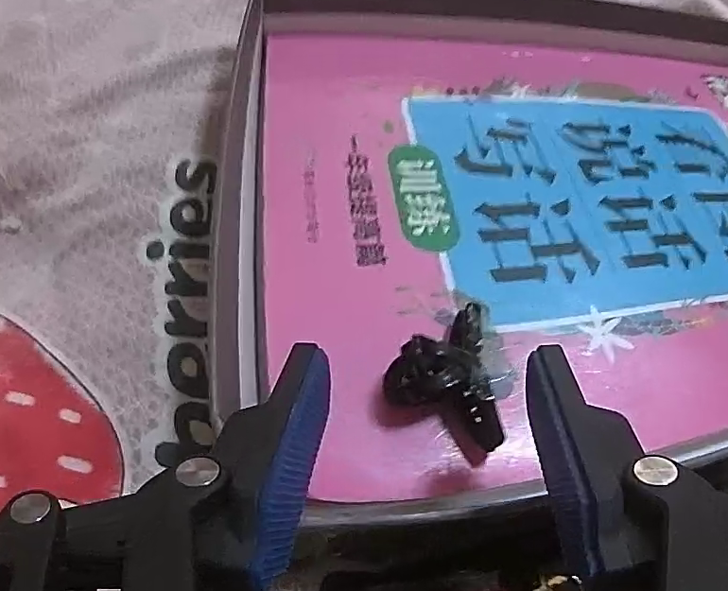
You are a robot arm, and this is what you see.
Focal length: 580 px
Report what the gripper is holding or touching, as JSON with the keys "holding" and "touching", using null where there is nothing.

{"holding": null, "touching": null}

how far away is the pink book near (x=538, y=223) from the camera in this shot
Say it as you would aloud.

twenty centimetres

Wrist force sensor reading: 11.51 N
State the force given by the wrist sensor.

11.51 N

I'd like the distance from the camera to the spot at pixel (x=712, y=416). Say it as you would aloud.

sixteen centimetres

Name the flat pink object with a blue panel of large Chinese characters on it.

a book

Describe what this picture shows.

An open two-fingered gripper is poised over a shiny black hair clip on a pink Chinese book in a shallow box, with a strawberry-patterned cloth beside it.

Please report the distance between the lens and the black hair clip near (x=448, y=384). Say it as you would aloud.

fifteen centimetres

The spot at pixel (x=494, y=234) — depth? Say it as you would aloud.

nineteen centimetres

